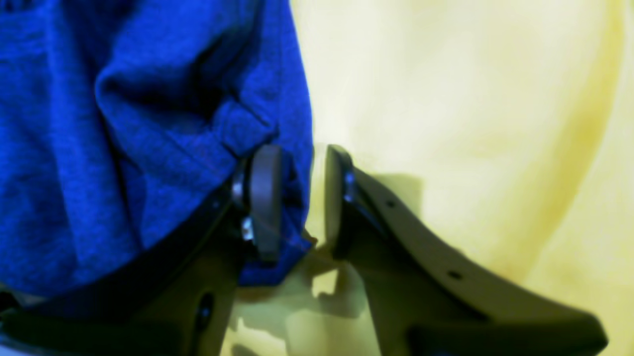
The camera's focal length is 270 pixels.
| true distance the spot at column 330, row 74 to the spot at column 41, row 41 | 12.9 centimeters |
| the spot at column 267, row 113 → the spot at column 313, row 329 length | 9.9 centimeters |
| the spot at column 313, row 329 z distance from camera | 12.5 centimeters |
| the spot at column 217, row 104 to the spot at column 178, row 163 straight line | 2.9 centimeters |
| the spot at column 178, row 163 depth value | 10.6 centimeters |
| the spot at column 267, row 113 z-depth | 10.6 centimeters |
